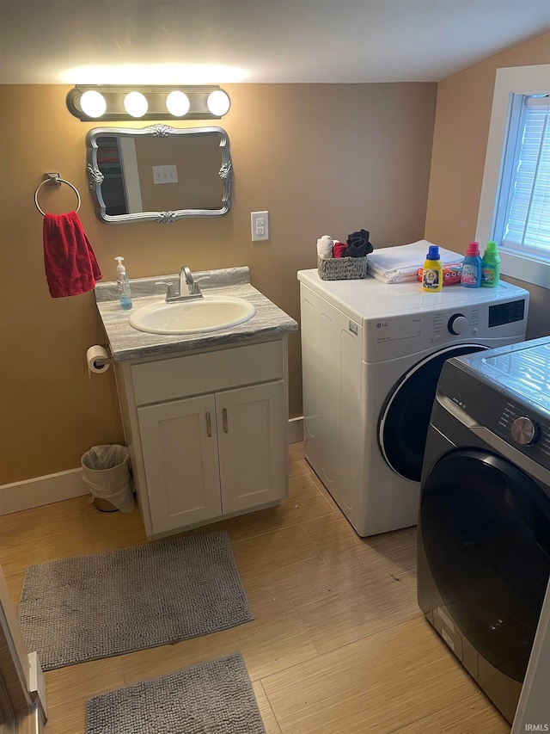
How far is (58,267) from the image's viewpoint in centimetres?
187

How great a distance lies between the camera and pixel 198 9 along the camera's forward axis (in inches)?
56.5

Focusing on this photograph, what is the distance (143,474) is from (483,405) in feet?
3.89

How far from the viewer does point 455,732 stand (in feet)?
4.75

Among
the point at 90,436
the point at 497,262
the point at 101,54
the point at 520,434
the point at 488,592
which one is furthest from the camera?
the point at 90,436

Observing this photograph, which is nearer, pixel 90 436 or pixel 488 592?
pixel 488 592

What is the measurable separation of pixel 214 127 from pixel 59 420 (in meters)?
1.32

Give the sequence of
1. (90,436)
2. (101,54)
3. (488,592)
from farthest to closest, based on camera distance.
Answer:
1. (90,436)
2. (101,54)
3. (488,592)

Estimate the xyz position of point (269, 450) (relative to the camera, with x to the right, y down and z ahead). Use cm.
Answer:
(-2, 32, 209)

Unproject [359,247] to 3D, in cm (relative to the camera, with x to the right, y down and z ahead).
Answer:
(33, -46, 210)

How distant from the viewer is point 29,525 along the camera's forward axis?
7.30ft

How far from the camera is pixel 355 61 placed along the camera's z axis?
6.51 feet

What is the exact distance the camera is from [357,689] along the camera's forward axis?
1567mm

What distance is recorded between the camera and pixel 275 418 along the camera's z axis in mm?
2045

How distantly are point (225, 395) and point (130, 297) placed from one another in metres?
0.55

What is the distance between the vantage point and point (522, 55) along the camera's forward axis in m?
1.94

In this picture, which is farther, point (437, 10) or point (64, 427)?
point (64, 427)

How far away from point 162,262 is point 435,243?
1.26 meters

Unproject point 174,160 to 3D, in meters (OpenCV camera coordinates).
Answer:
(-0.38, -0.77, 2.05)

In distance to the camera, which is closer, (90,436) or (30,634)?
(30,634)

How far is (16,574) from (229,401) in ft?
3.29

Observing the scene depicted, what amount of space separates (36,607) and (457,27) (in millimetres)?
2377

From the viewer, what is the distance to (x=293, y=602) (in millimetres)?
1853
